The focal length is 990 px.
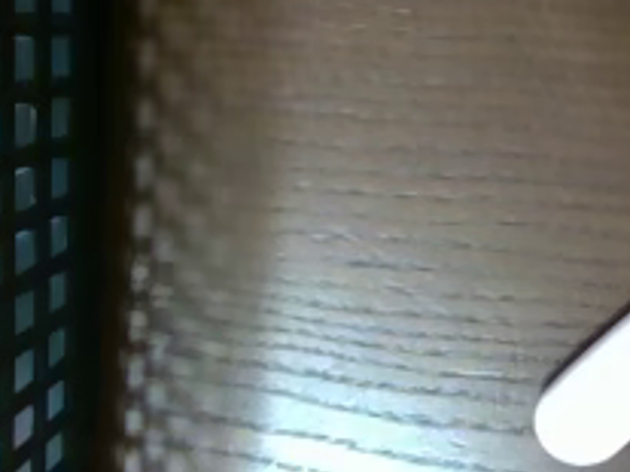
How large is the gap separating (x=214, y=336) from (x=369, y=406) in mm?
40

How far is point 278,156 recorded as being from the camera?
0.750 feet

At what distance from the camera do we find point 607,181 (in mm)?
210

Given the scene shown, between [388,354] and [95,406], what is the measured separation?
0.240 ft

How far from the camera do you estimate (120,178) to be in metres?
0.240

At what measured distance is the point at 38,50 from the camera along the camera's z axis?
0.204 meters

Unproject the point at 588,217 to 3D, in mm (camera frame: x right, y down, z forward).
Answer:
(61, -4, 213)

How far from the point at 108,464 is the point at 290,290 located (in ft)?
0.217

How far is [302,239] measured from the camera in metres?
0.231

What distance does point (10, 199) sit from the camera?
0.652 ft

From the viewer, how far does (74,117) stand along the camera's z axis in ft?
0.731

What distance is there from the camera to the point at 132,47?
23.3cm

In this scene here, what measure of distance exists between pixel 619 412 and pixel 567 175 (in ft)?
0.185

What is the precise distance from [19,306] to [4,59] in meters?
0.048

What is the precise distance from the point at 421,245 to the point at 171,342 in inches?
2.57

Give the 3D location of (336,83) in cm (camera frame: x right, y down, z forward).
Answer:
(0.6, -3.3, 22.2)

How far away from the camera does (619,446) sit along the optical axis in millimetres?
220

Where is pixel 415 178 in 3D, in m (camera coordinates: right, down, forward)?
(0.023, -0.013, 0.221)
